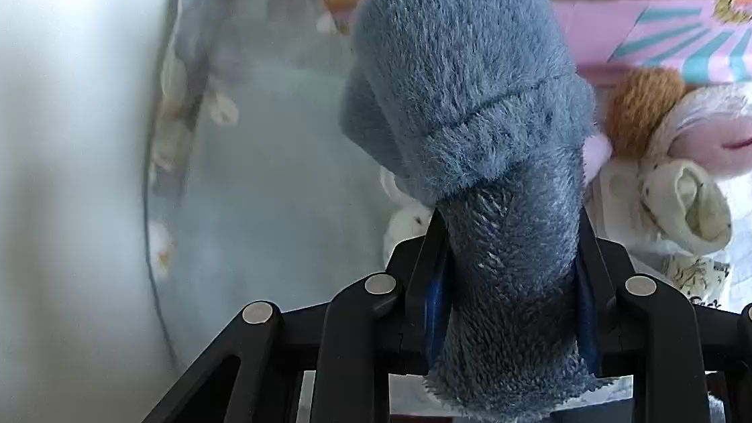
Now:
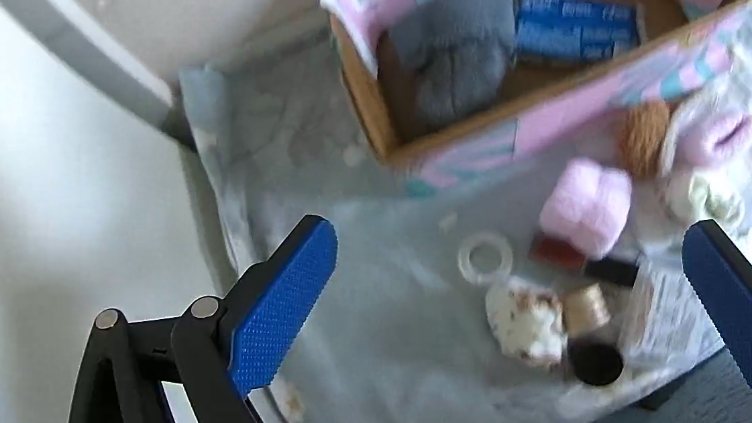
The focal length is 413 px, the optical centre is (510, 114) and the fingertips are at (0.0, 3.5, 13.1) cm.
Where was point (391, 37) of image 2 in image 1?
out of view
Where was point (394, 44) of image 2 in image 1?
out of view
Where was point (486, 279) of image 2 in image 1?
[401, 197]
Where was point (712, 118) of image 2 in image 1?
[732, 116]
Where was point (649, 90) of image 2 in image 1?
[669, 62]
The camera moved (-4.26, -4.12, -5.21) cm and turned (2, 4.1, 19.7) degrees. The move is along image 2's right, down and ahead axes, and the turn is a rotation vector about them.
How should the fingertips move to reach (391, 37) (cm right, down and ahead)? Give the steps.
In image 1: out of view, so can't triangulate
Estimated depth ≈ 33.6 cm
Right of the camera ≈ -10.1 cm
Down from the camera ≈ -6.5 cm
From the fingertips = (right, down, depth) - fingertips = (-10.1, -6.5, 33.6) - (0.0, 3.5, 13.1) = (-10.1, -10.0, 20.5) cm
Would closing now pinch that exact spot? no
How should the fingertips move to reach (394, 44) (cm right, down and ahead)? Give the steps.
In image 1: out of view, so can't triangulate
Estimated depth ≈ 33.4 cm
Right of the camera ≈ -9.8 cm
Down from the camera ≈ -5.9 cm
From the fingertips = (right, down, depth) - fingertips = (-9.8, -5.9, 33.4) - (0.0, 3.5, 13.1) = (-9.8, -9.4, 20.3) cm
Would closing now pinch that exact spot? no
